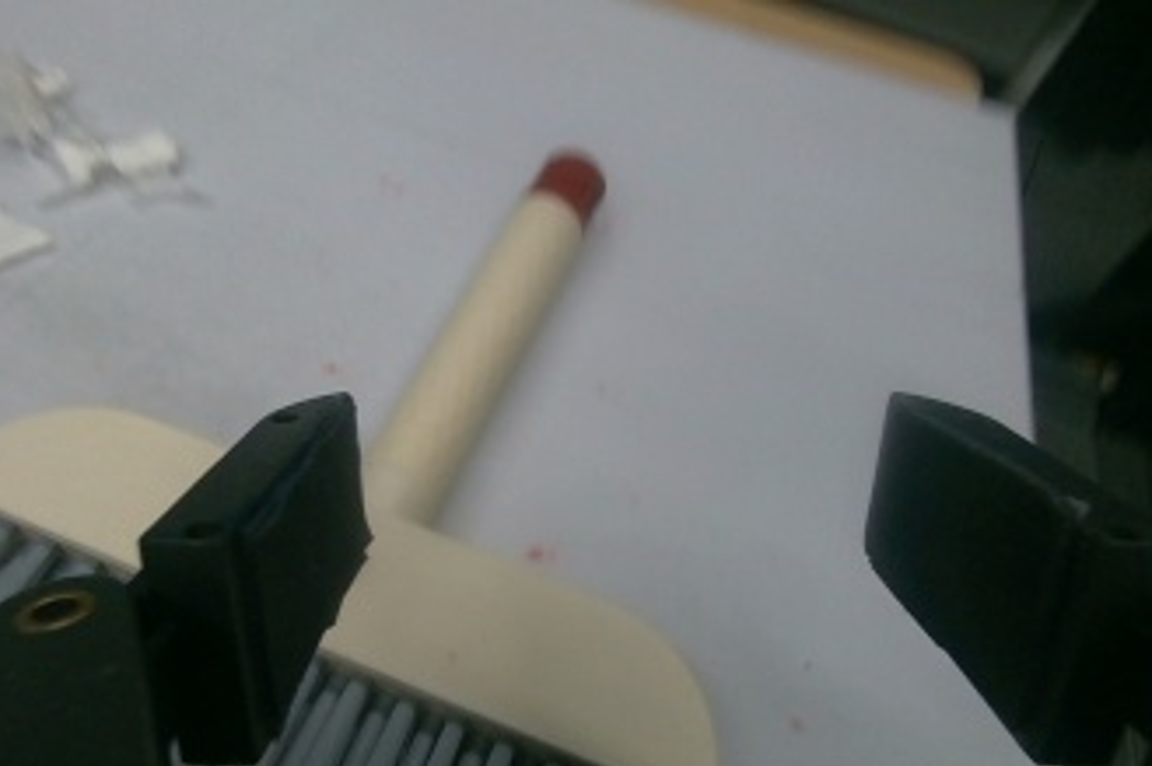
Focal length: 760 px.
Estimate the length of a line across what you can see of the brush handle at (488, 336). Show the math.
Physical size ≈ 2.1 cm
Edges: (453, 317), (520, 354)
Size in pixels = √((520 − 453)² + (354 − 317)²) = 77 px
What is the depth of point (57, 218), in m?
0.22
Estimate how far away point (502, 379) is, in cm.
20.5
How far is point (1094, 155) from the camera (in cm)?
143.1
